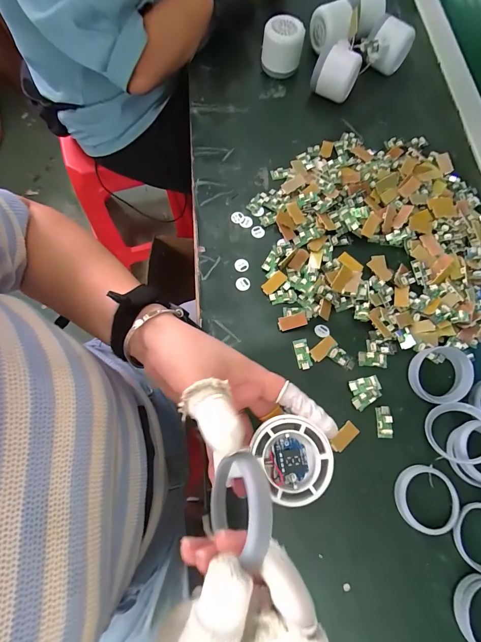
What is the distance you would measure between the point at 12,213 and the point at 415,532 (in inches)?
18.81

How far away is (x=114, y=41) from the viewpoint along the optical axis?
0.45 metres

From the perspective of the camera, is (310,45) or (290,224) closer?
(290,224)

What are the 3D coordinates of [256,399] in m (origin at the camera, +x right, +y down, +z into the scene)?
(0.013, 0.065, 0.265)

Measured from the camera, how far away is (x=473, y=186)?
457 mm

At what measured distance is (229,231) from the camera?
0.41m

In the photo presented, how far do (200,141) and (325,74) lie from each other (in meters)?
0.21

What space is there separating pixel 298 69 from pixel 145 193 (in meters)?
0.99

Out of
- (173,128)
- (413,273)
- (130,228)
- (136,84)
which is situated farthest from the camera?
(130,228)

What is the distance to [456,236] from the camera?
0.40m

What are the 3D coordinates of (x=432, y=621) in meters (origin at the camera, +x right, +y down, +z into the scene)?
(0.176, 0.274, 0.291)

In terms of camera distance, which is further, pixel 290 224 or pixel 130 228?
pixel 130 228

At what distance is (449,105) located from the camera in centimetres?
51.9

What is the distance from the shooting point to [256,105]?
19.77 inches

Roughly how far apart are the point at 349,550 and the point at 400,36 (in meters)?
0.69

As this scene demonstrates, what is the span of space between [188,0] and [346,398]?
629mm

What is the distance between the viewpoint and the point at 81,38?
0.43 m

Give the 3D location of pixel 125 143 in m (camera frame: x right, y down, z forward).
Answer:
(-0.246, -0.380, 0.683)

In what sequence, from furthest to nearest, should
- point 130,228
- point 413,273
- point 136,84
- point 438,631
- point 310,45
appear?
point 130,228, point 310,45, point 136,84, point 413,273, point 438,631

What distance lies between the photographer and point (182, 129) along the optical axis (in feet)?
2.09

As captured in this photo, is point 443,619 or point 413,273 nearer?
point 443,619

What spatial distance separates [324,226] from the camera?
400mm

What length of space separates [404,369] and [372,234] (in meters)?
0.17
